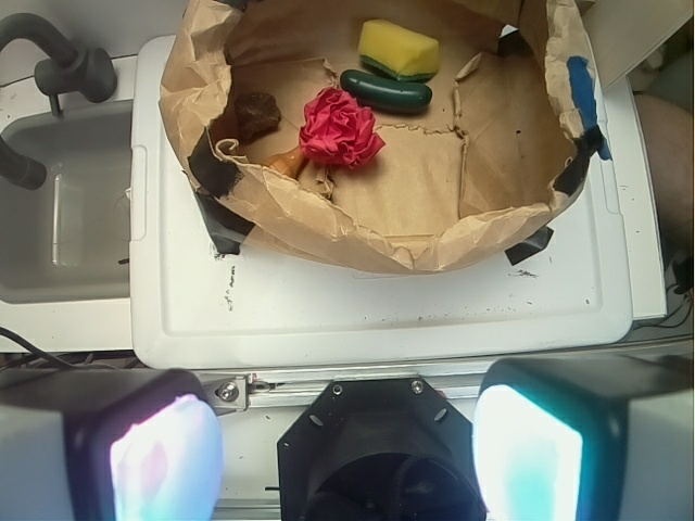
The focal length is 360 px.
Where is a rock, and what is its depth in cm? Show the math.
Position in the image: (257, 114)
Endpoints: (237, 119), (281, 114)
Size in the image = sqrt((281 - 237)**2 + (119 - 114)**2) = 44 px
Actual size ~ 3.7 cm
Depth = focal length * actual size / size in the image = 360 * 3.7 / 44 = 30.3 cm
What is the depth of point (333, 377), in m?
0.280
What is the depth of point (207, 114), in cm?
18.3
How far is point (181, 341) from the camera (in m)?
0.290
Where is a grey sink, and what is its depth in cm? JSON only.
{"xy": [60, 212], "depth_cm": 38.8}
